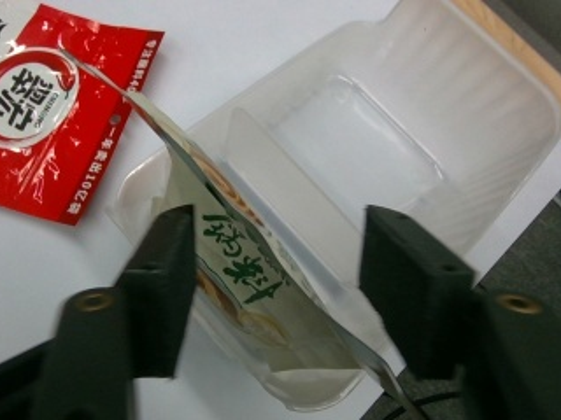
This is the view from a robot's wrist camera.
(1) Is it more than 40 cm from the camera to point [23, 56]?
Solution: nope
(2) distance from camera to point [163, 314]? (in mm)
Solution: roughly 69 mm
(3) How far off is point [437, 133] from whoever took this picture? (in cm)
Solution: roughly 30.0 cm
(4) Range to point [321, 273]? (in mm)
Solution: roughly 261 mm
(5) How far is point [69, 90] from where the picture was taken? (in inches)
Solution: roughly 9.9 in
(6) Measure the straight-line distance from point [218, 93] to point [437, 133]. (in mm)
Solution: roughly 169 mm
